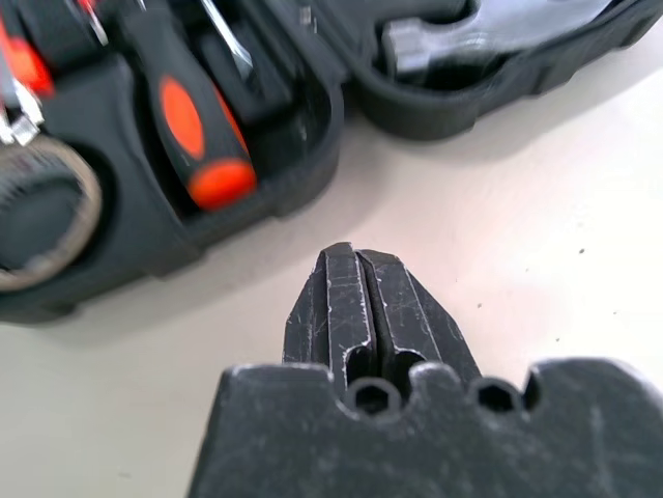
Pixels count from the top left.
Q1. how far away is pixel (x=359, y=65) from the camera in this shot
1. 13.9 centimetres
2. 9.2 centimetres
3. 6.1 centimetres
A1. 1. 13.9 centimetres

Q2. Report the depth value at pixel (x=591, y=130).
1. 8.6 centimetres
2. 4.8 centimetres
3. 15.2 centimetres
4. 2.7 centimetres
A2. 3. 15.2 centimetres

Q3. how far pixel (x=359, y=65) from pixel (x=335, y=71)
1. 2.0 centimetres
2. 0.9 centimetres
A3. 2. 0.9 centimetres

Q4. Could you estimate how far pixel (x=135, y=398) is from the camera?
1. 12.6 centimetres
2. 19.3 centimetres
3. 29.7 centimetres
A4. 1. 12.6 centimetres

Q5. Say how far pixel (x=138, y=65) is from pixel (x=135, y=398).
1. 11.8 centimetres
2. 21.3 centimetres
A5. 1. 11.8 centimetres

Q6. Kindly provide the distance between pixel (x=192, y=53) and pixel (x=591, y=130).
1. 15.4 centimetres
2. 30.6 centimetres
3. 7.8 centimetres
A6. 1. 15.4 centimetres

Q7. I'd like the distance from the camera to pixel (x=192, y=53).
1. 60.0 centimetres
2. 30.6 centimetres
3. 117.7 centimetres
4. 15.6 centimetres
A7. 4. 15.6 centimetres

